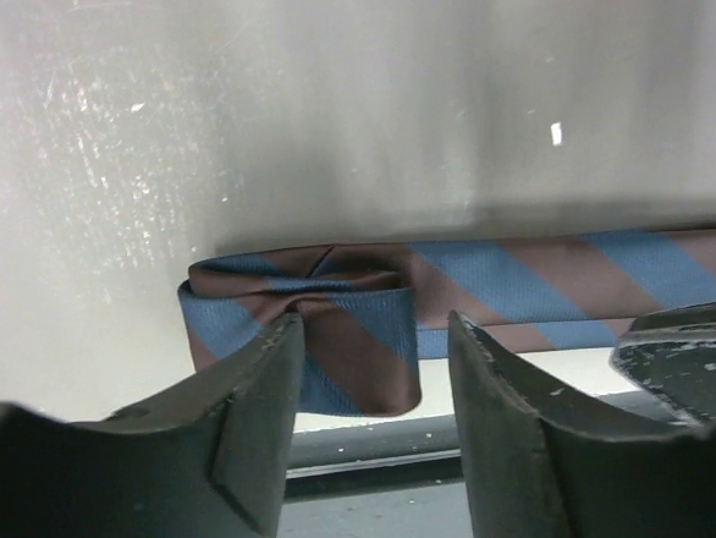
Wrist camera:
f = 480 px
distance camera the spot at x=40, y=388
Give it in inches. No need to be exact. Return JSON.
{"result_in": 8}
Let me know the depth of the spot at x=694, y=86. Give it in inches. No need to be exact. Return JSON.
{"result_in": 6}
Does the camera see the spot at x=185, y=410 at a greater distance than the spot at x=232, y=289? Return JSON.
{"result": false}
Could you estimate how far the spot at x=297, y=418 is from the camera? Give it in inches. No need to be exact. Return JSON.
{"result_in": 8}
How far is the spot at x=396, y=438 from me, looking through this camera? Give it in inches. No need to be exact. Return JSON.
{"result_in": 9}
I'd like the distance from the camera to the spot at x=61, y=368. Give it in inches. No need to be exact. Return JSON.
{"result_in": 8}
